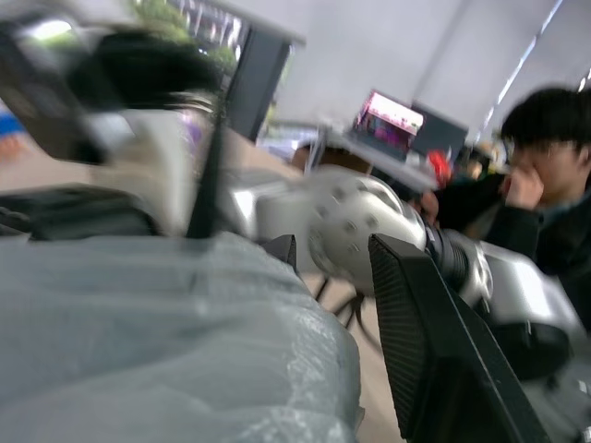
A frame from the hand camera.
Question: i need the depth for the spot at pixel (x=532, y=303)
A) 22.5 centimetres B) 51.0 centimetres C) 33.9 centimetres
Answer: A)

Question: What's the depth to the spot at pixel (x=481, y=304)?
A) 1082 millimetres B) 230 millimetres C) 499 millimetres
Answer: B)

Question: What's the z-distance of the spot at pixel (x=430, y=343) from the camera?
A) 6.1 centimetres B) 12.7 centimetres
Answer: A)

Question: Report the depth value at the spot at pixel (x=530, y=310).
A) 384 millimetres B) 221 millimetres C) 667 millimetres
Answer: B)

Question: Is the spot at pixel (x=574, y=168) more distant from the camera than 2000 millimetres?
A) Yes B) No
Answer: B)

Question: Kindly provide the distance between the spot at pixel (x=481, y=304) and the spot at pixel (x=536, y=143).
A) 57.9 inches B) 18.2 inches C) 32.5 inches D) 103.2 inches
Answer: C)

